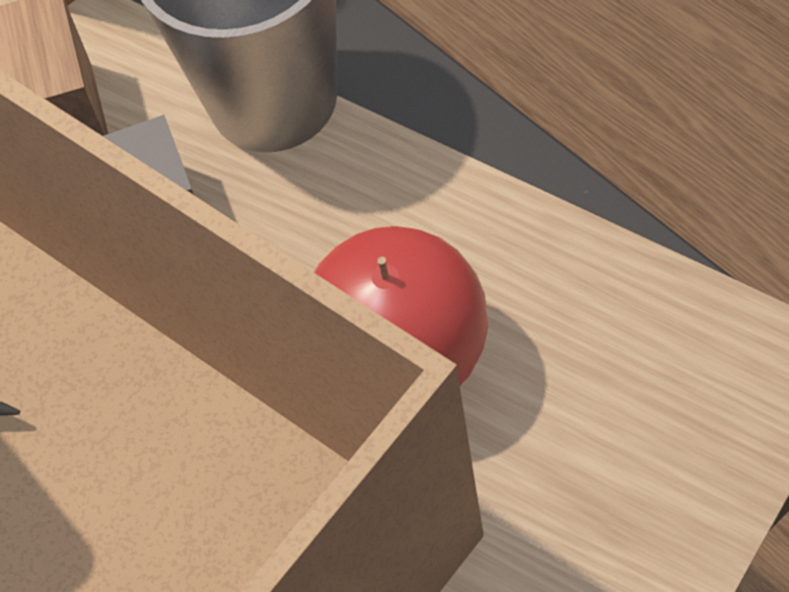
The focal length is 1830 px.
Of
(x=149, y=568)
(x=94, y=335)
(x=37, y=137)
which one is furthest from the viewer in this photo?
(x=94, y=335)

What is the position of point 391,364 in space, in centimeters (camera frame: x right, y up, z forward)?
(-0.1, -1.8, 48.8)

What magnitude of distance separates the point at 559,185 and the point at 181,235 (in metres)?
0.168

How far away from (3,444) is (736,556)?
0.792 feet

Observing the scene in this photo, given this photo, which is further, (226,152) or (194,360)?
(226,152)

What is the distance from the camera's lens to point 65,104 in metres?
0.629

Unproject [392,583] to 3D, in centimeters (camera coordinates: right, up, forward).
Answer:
(-0.1, -8.3, 52.6)

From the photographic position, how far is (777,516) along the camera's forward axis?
594 millimetres

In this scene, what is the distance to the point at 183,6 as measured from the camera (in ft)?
2.087

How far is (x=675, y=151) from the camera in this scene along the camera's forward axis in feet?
4.892

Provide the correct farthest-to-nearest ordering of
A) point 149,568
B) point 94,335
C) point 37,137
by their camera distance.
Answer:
point 94,335 > point 149,568 > point 37,137

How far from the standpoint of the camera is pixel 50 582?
0.582m

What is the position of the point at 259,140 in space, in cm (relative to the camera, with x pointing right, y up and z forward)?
(-4.8, 5.5, 64.9)

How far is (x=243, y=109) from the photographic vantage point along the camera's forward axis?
62.7cm

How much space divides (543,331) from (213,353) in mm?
110

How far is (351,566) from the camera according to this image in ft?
1.605

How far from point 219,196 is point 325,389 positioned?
129mm

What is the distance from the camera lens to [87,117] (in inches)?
25.13

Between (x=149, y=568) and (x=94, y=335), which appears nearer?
(x=149, y=568)

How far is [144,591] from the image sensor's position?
57.8 centimetres

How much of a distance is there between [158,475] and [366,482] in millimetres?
150

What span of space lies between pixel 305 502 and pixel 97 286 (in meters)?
0.111

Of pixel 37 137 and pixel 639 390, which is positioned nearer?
pixel 37 137
